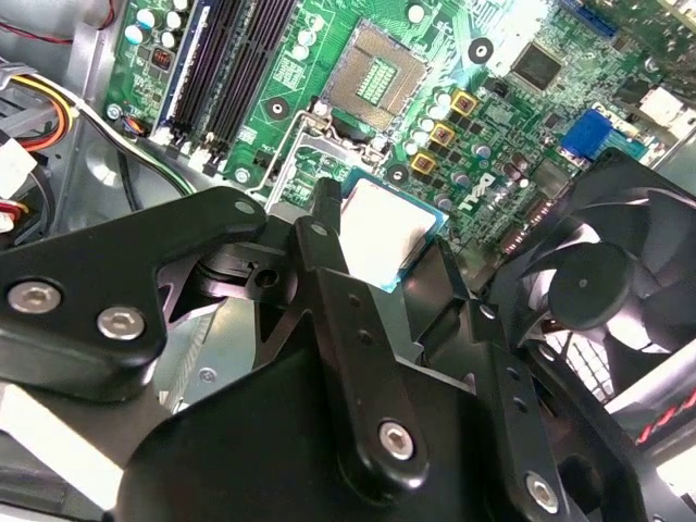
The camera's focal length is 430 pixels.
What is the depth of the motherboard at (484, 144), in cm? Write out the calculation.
Physical span: about 24.9 cm
Opposite edges: (158, 144), (676, 144)
Span in pixels = 676 - 158 = 518 px
Depth = focal length * physical span / span in pixels = 430 * 24.9 / 518 = 20.7 cm
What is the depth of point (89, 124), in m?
0.238
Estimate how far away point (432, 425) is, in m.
0.078
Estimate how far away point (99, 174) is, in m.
0.255
